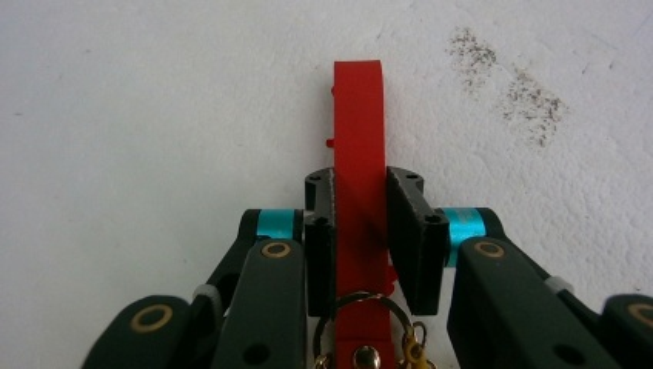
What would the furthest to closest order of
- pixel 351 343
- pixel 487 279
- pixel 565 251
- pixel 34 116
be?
pixel 34 116 > pixel 565 251 > pixel 351 343 > pixel 487 279

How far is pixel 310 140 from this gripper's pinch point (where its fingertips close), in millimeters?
29

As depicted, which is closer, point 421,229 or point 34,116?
point 421,229

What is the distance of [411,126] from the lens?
0.12 m

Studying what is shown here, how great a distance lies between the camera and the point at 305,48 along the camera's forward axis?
13.1cm

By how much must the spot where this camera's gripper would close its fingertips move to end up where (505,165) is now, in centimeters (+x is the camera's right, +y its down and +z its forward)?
(5.3, -1.5, 0.3)

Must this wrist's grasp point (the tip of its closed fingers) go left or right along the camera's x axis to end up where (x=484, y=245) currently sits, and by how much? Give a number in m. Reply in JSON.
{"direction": "right", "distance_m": 0.024}

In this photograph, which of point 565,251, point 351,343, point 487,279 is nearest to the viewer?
point 487,279

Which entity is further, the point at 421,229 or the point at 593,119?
the point at 593,119

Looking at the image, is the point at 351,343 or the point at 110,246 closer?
the point at 351,343

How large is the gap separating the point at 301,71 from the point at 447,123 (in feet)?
0.19

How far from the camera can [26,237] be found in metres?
0.11

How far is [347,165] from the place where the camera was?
9.5 cm

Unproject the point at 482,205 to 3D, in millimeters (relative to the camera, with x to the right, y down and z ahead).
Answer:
(53, 7, 111)

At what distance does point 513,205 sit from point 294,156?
0.249 feet

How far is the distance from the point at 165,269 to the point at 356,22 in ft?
0.38

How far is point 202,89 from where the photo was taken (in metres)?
0.13

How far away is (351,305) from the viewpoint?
0.09 metres

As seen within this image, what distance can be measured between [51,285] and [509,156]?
160mm

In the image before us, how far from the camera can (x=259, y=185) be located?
11.6 cm

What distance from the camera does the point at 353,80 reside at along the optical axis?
0.10m

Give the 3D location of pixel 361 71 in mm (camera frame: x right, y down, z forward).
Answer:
(11, -34, 101)

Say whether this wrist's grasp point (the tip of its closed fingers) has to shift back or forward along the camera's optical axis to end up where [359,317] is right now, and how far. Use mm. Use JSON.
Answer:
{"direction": "back", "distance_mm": 28}

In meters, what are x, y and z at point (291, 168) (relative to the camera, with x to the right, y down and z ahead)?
(-0.012, -0.006, 0.117)

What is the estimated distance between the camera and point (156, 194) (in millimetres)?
116

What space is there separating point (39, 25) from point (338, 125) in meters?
0.14

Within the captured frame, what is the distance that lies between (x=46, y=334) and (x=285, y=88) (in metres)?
0.11
